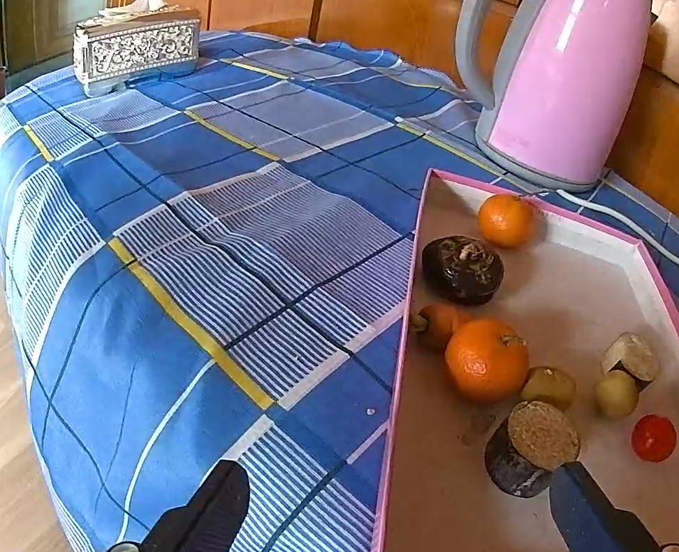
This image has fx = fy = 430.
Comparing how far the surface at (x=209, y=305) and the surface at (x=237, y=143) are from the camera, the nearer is the surface at (x=209, y=305).
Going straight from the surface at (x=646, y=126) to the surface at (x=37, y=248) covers 647mm.
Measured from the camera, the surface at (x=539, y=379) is 174mm away.
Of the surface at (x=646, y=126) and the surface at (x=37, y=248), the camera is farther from the surface at (x=646, y=126).
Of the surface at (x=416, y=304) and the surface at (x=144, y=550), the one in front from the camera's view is the surface at (x=144, y=550).
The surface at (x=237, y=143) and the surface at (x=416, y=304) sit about 235mm from each other.
